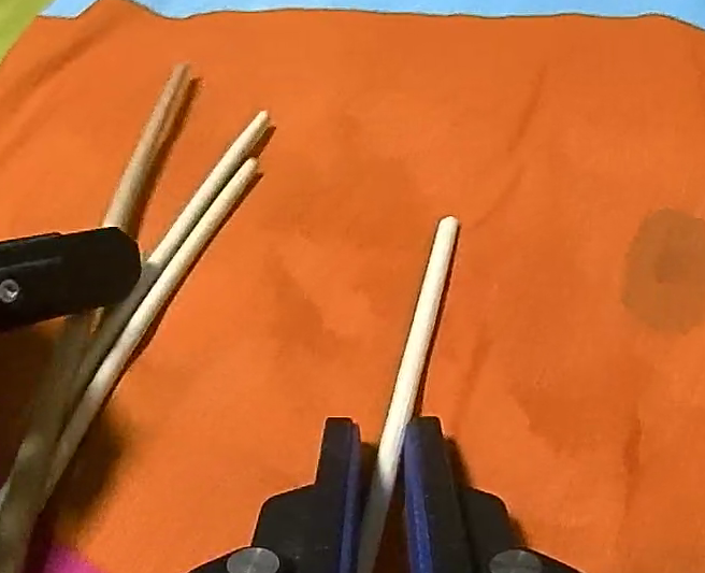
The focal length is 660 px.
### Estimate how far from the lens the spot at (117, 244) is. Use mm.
155 mm or so.

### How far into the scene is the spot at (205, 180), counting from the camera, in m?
0.183 m or so.

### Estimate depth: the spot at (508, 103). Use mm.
Its depth is about 173 mm.

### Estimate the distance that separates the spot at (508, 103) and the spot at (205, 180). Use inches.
Around 3.4 in.

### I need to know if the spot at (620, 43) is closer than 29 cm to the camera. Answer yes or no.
Yes.

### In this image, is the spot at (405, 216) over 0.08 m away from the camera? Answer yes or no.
Yes.

